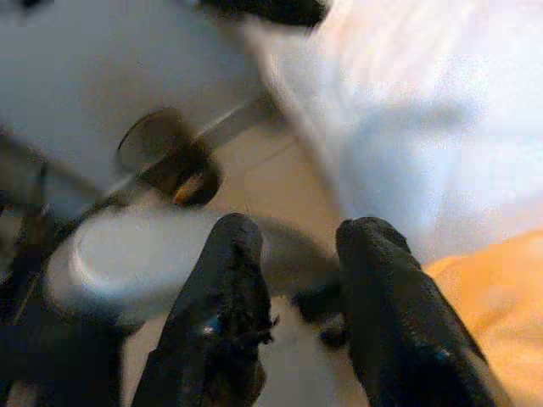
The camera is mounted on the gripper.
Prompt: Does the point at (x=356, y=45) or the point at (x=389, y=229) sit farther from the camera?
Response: the point at (x=356, y=45)

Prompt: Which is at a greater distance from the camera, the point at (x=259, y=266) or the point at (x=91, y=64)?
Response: the point at (x=91, y=64)

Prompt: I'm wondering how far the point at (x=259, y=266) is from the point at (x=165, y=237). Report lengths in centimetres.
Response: 23.8 centimetres

